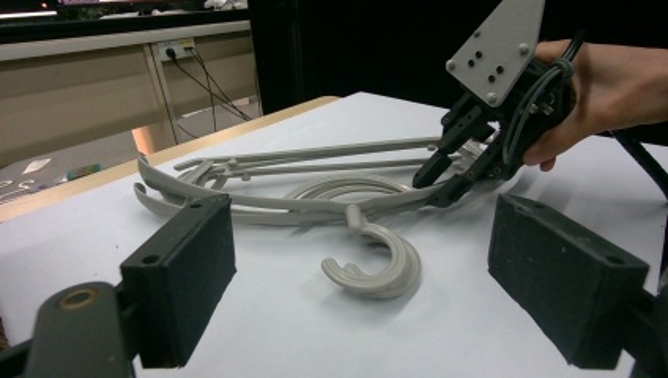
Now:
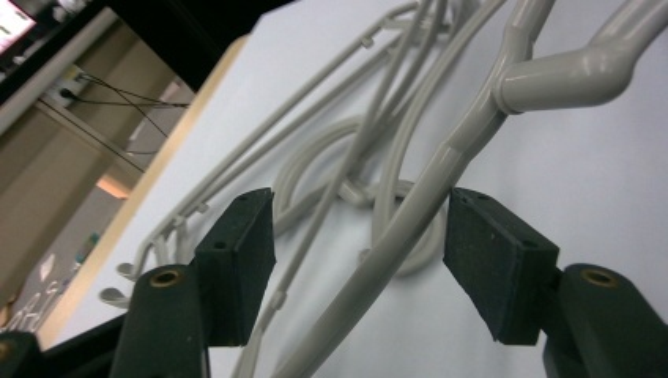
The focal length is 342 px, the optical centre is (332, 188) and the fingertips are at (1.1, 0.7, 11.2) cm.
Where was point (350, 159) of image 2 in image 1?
[369, 203]
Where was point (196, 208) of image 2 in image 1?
[240, 174]
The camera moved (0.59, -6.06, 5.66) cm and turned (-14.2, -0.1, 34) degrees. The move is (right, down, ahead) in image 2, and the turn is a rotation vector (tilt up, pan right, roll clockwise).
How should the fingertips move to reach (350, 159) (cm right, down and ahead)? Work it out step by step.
In image 1: (369, 203)
Lens distortion: small
With the camera's turn undone = (369, 203) rotated by (14.2, 0.1, -34) degrees = (348, 98)
Disparity in y = 98 - 159 = -61 px
Pixels from centre = 98 - 188 = -90 px
Depth = (focal length * move down - pixels from centre * move ahead) / disparity = (342 * (-6.06) - (-90) * 5.66) / (-61) = (-2072.52 - (-509.4)) / (-61) = -1563.12 / (-61) = 25.6 cm
Right of the camera = (x - centre x) * depth / focal length = (350 - 332) * 25.6 / 342 = 1.3 cm
Down from the camera = (y - centre y) * depth / focal length = (159 - 188) * 25.6 / 342 = -2.2 cm
From the fingertips = (right, down, depth) - fingertips = (1.3, -2.2, 25.6) - (1.1, 0.7, 11.2) = (0.2, -2.9, 14.4) cm
Between the fingers? no
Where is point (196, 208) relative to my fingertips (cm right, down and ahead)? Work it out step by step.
In image 1: (240, 174)
Lens distortion: small
With the camera's turn undone = (240, 174) rotated by (14.2, 0.1, -34) degrees = (222, 148)
Disparity in y = 148 - 208 = -60 px
Pixels from centre = 148 - 188 = -40 px
Depth = (focal length * move down - pixels from centre * move ahead) / disparity = (342 * (-6.06) - (-40) * 5.66) / (-60) = (-2072.52 - (-226.4)) / (-60) = -1846.12 / (-60) = 30.8 cm
Right of the camera = (x - centre x) * depth / focal length = (196 - 332) * 30.8 / 342 = -12.2 cm
Down from the camera = (y - centre y) * depth / focal length = (208 - 188) * 30.8 / 342 = 1.8 cm
From the fingertips = (right, down, depth) - fingertips = (-12.2, 1.8, 30.8) - (1.1, 0.7, 11.2) = (-13.3, 1.1, 19.6) cm
Between the fingers? no
